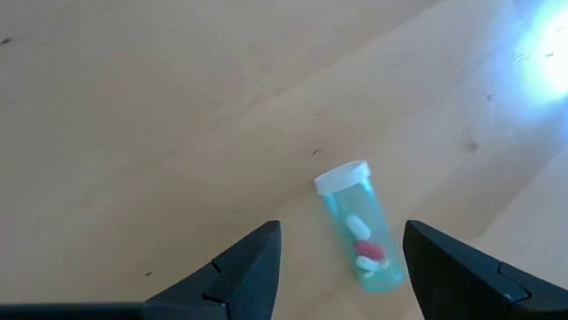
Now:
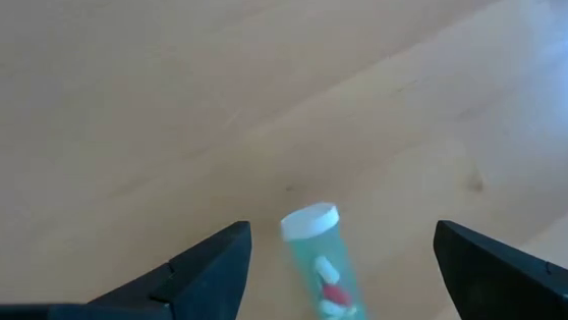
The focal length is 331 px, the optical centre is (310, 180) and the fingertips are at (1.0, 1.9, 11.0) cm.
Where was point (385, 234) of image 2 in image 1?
[406, 187]
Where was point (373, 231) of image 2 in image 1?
[395, 185]
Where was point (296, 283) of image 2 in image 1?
[333, 239]
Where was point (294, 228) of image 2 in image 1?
[329, 183]
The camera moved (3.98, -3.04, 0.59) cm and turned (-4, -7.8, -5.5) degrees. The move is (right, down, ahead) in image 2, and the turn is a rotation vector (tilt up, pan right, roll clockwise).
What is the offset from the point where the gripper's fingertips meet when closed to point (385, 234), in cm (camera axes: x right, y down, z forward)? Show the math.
Match in image 1: (406, 187)
Lens distortion: small
Corrected for the turn = (406, 187) rotated by (4, 7.8, 5.5) degrees = (457, 176)
Disparity in x = 457 - 385 = 72 px
Pixels from centre = 457 - 310 = 147 px
Depth = (focal length * move right - pixels from centre * move ahead) / disparity = (331 * 3.98 - 147 * 0.59) / 72 = (1317.38 - 86.73) / 72 = 1230.65 / 72 = 17.1 cm
Right of the camera = (x - centre x) * depth / focal length = (385 - 310) * 17.1 / 331 = 3.9 cm
Down from the camera = (y - centre y) * depth / focal length = (234 - 180) * 17.1 / 331 = 2.8 cm
Offset = (right, down, depth) - fingertips = (3.9, 2.8, 17.1) - (1.0, 1.9, 11.0) = (2.9, 0.9, 6.1) cm
Between the fingers? no
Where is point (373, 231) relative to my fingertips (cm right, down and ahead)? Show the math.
Match in image 1: (395, 185)
Lens distortion: small
Corrected for the turn = (395, 185) rotated by (4, 7.8, 5.5) degrees = (445, 172)
Disparity in x = 445 - 373 = 72 px
Pixels from centre = 445 - 310 = 135 px
Depth = (focal length * move right - pixels from centre * move ahead) / disparity = (331 * 3.98 - 135 * 0.59) / 72 = (1317.38 - 79.65) / 72 = 1237.73 / 72 = 17.2 cm
Right of the camera = (x - centre x) * depth / focal length = (373 - 310) * 17.2 / 331 = 3.3 cm
Down from the camera = (y - centre y) * depth / focal length = (231 - 180) * 17.2 / 331 = 2.7 cm
Offset = (right, down, depth) - fingertips = (3.3, 2.7, 17.2) - (1.0, 1.9, 11.0) = (2.3, 0.8, 6.2) cm
Between the fingers? no
